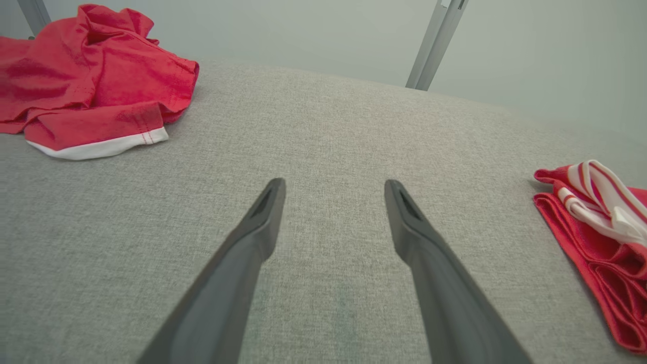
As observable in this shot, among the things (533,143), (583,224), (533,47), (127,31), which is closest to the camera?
(583,224)

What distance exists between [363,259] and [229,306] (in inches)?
4.48

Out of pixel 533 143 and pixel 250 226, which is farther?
pixel 533 143

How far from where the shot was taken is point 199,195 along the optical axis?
176 mm

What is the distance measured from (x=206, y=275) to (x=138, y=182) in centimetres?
15.3

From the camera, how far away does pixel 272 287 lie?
0.14 m

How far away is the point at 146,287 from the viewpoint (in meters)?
0.13

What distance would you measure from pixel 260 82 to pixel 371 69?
0.46 m

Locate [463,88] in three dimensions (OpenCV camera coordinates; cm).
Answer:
(41.3, -25.3, 71.6)

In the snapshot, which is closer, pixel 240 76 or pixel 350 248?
pixel 350 248

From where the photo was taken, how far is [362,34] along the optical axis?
2.040 ft

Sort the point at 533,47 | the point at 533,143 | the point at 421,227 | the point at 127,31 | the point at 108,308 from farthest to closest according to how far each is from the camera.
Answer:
1. the point at 533,47
2. the point at 533,143
3. the point at 127,31
4. the point at 108,308
5. the point at 421,227

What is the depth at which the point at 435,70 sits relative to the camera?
68.5cm

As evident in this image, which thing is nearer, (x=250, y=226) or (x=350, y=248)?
(x=250, y=226)

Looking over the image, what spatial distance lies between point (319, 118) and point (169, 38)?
0.61 meters

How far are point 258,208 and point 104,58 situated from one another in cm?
25.1

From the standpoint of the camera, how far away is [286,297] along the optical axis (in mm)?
140

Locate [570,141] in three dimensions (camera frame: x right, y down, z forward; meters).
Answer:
(0.369, -0.049, 0.352)

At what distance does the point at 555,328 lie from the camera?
149mm

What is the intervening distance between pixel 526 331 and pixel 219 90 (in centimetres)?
34.4

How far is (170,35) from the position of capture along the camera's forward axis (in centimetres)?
62.8

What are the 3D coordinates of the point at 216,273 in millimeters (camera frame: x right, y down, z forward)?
(-28, 26, 65)

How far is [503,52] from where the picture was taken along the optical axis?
64.5 centimetres
